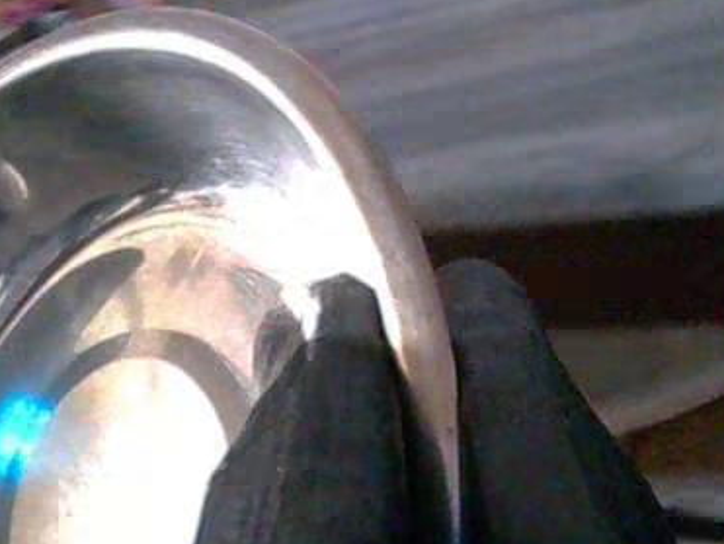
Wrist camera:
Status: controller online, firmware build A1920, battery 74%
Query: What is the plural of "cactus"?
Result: Cacti or cactuses
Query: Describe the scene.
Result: Two dark gripper fingers are pinching the rim of a shiny, curved metal dish. Bright light reflects off its inside, with a blue glint at the left edge. The background is blurry, with greyish streaks and a dark brown band.
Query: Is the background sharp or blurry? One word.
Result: Blurry
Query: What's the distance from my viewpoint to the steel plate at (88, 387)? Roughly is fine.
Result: around 15 centimeters
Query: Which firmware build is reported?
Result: A1920
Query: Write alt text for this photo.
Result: A close-up of black gripper fingers holding the rim of a shiny metal dish.
